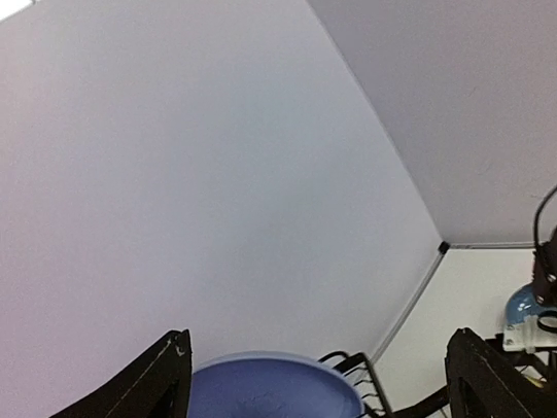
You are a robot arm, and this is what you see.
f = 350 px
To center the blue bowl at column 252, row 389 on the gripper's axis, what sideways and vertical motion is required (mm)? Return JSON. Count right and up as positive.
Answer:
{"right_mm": -63, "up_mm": -217}
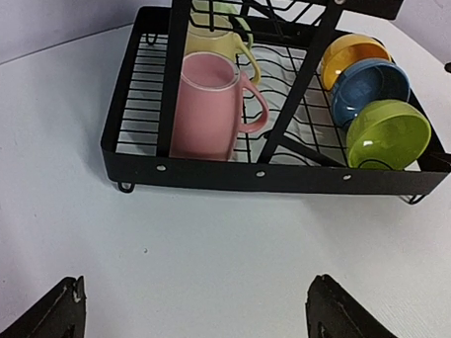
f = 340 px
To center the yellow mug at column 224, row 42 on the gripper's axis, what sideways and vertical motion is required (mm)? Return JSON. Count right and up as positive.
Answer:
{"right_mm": 28, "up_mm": 19}
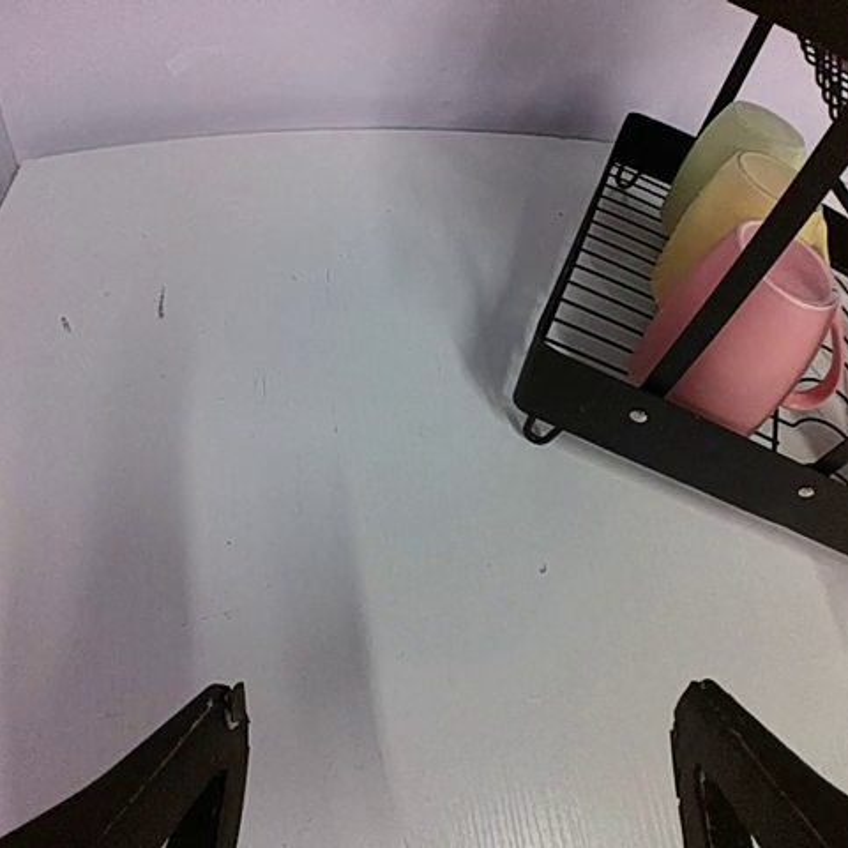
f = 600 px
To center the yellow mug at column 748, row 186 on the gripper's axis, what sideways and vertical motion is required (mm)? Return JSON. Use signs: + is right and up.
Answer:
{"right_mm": 150, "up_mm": 77}
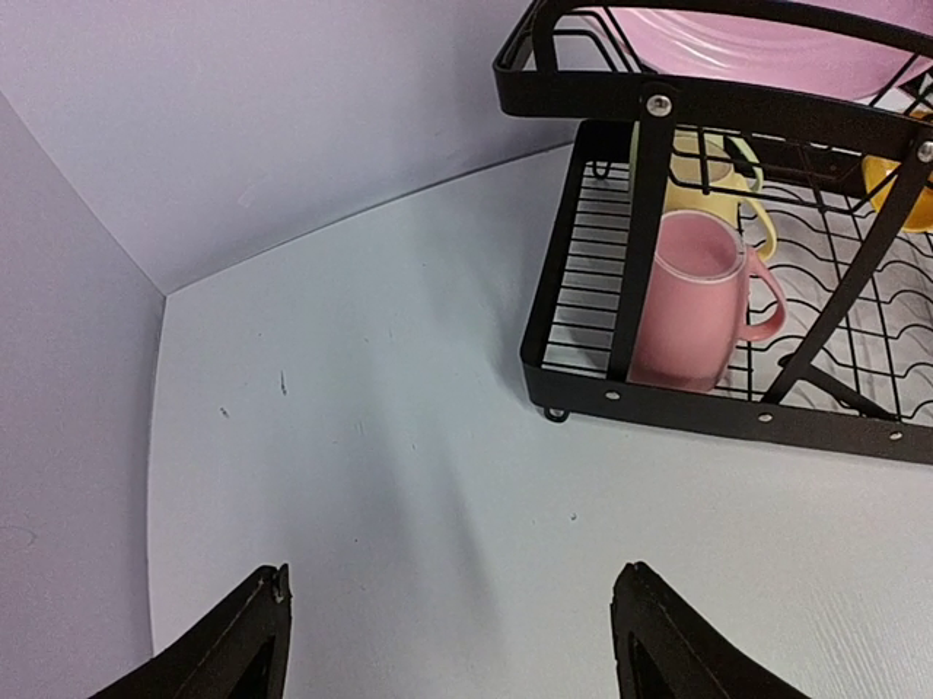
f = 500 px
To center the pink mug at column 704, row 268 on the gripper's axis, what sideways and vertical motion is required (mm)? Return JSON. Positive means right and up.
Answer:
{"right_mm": 131, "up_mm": 22}
